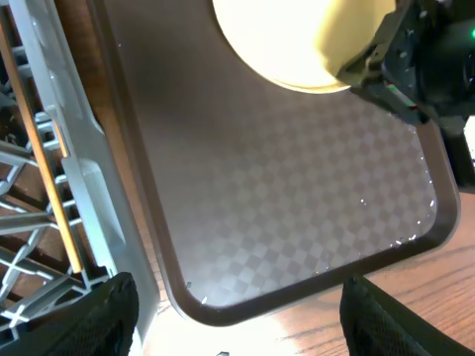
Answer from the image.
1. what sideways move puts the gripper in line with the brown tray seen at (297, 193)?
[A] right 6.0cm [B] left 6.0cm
A
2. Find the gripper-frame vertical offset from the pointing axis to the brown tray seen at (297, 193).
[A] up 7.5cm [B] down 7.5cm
B
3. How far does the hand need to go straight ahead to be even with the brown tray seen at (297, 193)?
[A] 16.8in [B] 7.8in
B
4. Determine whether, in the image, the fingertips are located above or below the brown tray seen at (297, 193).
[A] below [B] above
A
